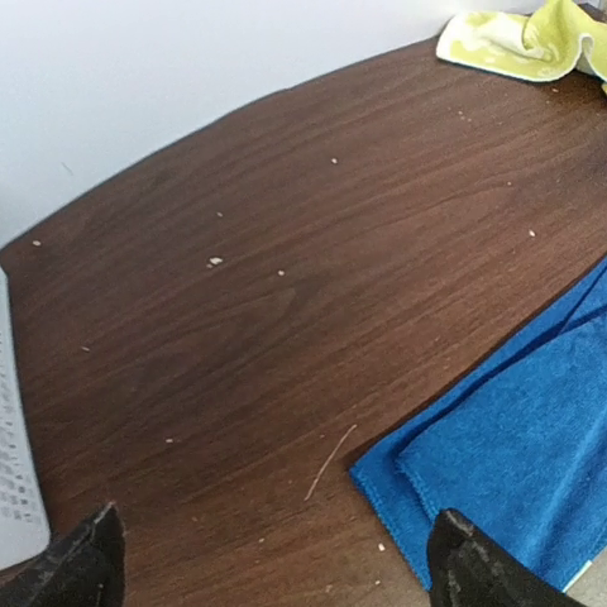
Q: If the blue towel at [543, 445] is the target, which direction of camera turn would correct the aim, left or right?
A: Right
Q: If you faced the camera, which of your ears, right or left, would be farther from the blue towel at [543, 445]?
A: Right
